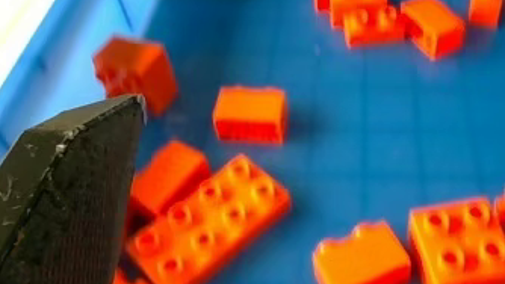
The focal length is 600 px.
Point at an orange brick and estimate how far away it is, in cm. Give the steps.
Pixel: (362, 268)
Edge pixels: (320, 283), (401, 246)
Apparent size = √((401 − 320)² + (283 − 246)²) = 89 px
Physical size ≈ 3.1 cm
Distance = focal length × physical size / apparent size = 600 × 3.1 / 89 = 20.9 cm
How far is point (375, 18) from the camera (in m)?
0.307
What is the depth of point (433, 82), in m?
0.282
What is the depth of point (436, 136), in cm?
25.8
